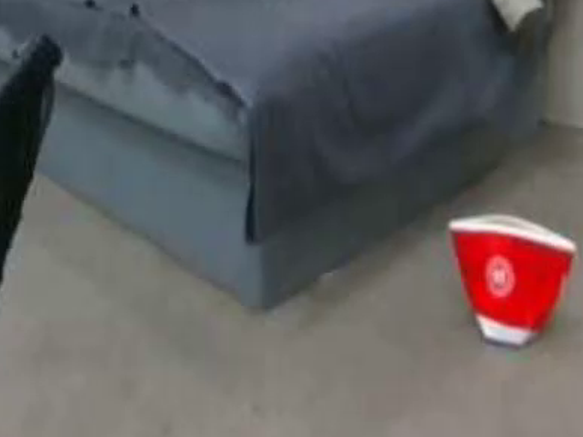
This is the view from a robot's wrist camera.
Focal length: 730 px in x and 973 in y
- Depth estimate for the spot at pixel [100, 217], please.
- Roughly 130.3 centimetres.
- For this image, determine the depth of the spot at pixel [514, 247].
- Roughly 89.4 centimetres from the viewpoint.
- How do the spot at pixel [365, 107] and the spot at pixel [543, 41] compare, which is closer to the camera?
- The spot at pixel [365, 107] is closer.
- Which one is deeper in the image, the spot at pixel [518, 314] or the spot at pixel [163, 140]?
- The spot at pixel [163, 140] is further away.
- Give the depth of the spot at pixel [339, 23] relative to the camera.
- Maybe 99.9 centimetres.
- Please estimate how far the spot at pixel [543, 41] lies from the spot at pixel [365, 107].
- About 48.6 centimetres.
